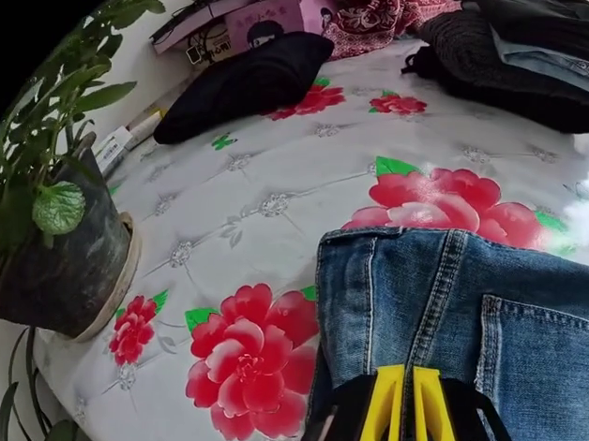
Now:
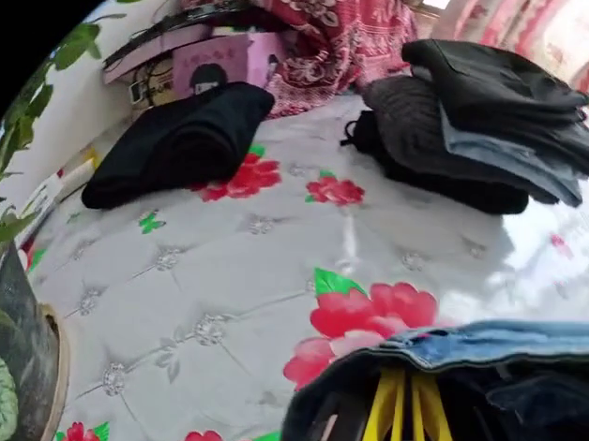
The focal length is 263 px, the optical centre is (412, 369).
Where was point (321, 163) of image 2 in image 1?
[383, 86]
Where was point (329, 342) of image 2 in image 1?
[386, 210]
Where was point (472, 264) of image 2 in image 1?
[540, 165]
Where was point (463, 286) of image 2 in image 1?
[531, 181]
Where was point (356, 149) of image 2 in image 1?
[418, 76]
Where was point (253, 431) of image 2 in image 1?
[302, 282]
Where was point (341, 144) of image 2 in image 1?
[403, 72]
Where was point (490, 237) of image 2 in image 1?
[559, 148]
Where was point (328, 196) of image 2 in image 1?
[391, 108]
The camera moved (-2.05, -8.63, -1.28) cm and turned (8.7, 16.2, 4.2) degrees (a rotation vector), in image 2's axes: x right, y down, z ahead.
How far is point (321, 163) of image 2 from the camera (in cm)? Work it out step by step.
Same point in image 1: (383, 86)
Lens distortion: too large to triangulate
Depth: about 32.9 cm
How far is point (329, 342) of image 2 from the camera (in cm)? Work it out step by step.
Same point in image 1: (386, 210)
Lens distortion: too large to triangulate
Depth: about 23.9 cm
